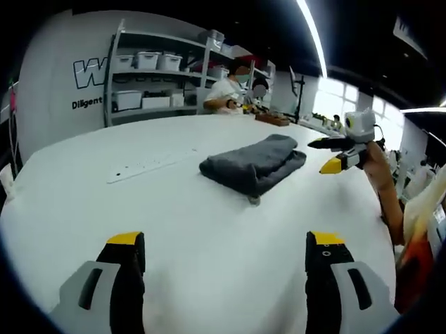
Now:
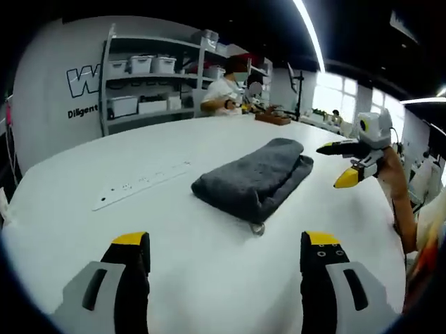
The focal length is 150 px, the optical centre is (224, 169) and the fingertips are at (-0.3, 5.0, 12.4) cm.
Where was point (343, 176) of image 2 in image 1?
[328, 164]
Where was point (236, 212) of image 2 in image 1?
[237, 187]
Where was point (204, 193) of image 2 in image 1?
[210, 171]
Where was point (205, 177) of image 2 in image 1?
[212, 158]
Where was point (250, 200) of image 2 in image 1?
[249, 175]
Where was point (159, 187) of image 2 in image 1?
[169, 167]
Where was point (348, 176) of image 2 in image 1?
[332, 163]
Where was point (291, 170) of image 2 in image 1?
[285, 159]
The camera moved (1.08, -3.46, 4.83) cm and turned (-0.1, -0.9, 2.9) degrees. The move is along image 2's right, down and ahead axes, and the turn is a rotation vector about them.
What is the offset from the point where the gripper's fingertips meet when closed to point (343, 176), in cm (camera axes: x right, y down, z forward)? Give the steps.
Same point in image 1: (328, 164)
Lens distortion: too large to triangulate
Estimated depth ~ 18.8 cm
Right of the camera ~ 19.6 cm
Down from the camera ~ 1.3 cm
From the fingertips = (right, down, depth) - fingertips = (19.6, 1.3, 18.8) - (-0.3, 5.0, 12.4) = (19.9, -3.7, 6.4) cm
Would closing now pinch that exact spot? no
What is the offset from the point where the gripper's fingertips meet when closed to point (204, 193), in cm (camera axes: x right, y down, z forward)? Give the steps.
Same point in image 1: (210, 171)
Lens distortion: small
Corrected for the turn = (210, 171) rotated by (0.1, 0.9, -2.9) degrees = (212, 171)
Shift in y = 171 - 193 = -22 px
Pixels from centre = 171 - 169 = 2 px
Depth = (focal length * move down - pixels from centre * move ahead) / shift = (150 * (-3.46) - 2 * 4.83) / (-22) = (-519 - 9.66) / (-22) = -528.66 / (-22) = 24.0 cm
Right of the camera = (x - centre x) * depth / focal length = (204 - 224) * 24.0 / 150 = -3.2 cm
Down from the camera = (y - centre y) * depth / focal length = (193 - 169) * 24.0 / 150 = 3.8 cm
From the fingertips = (right, down, depth) - fingertips = (-3.2, 3.8, 24.0) - (-0.3, 5.0, 12.4) = (-2.9, -1.2, 11.6) cm
Would closing now pinch that exact spot? no
